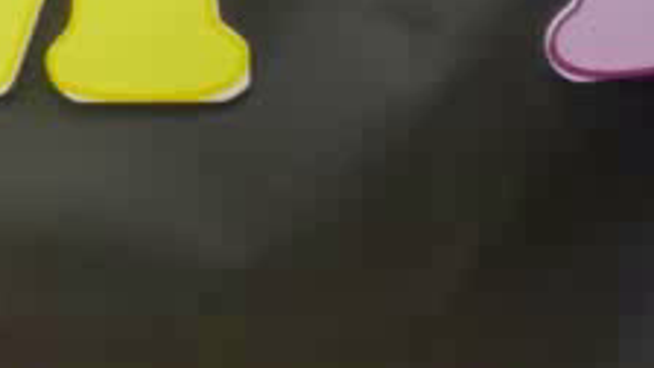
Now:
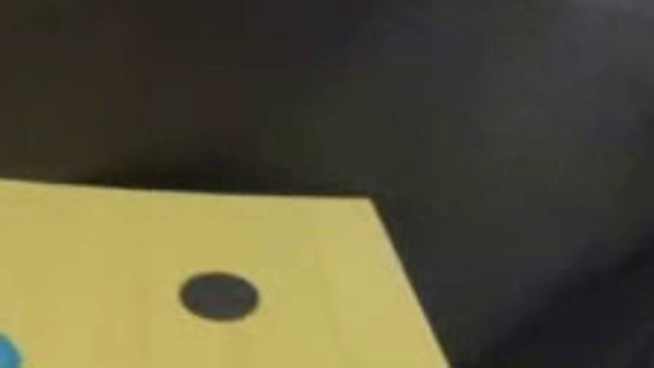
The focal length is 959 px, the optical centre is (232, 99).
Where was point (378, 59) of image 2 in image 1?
out of view
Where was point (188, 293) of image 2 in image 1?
out of view
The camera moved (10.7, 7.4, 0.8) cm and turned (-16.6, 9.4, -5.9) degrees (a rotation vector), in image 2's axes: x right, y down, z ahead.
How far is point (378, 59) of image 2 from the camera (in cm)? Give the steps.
Match in image 1: out of view, so can't triangulate
Depth by eye ≈ 76.7 cm
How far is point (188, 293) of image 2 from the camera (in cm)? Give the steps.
Match in image 1: out of view, so can't triangulate
Depth by eye ≈ 67.1 cm
